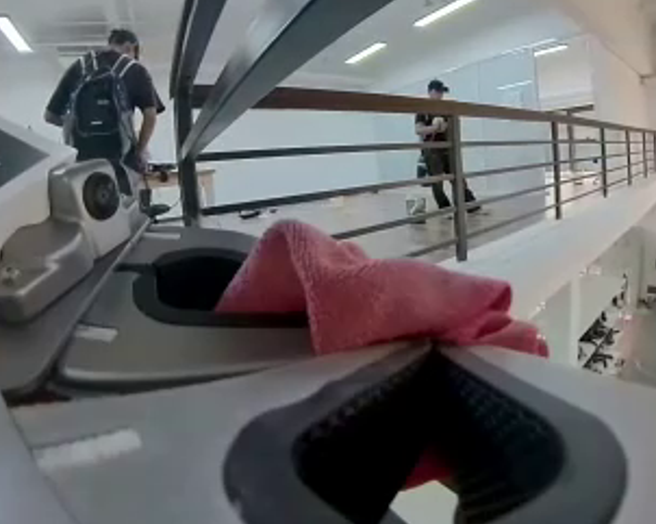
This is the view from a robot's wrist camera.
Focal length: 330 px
From where the camera sits, does the point at (x=190, y=90) lie nearer than the point at (x=644, y=353)? Write 1 for yes and 0 for no. -> 1
Is the point at (x=522, y=294) nearer than 2 m to the camera or not? Write 1 for yes and 0 for no. -> 1
Give the 3D distance separating the point at (x=609, y=11) and the point at (x=522, y=294). Measure in meters. Just the number. -> 3.9
